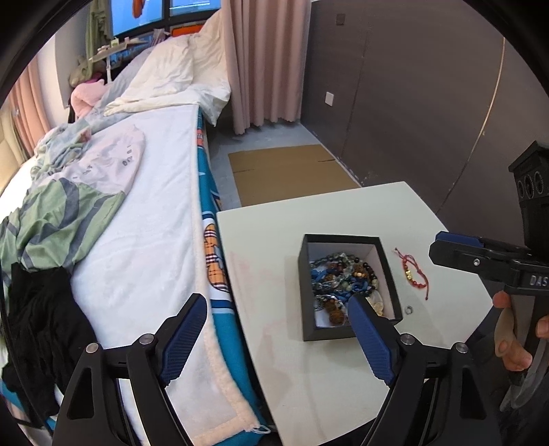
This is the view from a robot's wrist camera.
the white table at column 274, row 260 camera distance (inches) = 11.6
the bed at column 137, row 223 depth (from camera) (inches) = 12.6
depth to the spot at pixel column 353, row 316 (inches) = 4.0
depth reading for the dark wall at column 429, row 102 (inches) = 21.0
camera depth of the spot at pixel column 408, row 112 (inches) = 25.8
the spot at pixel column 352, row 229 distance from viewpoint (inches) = 13.4
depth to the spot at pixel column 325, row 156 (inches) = 52.7
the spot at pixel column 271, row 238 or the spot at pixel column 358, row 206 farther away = spot at pixel column 358, row 206
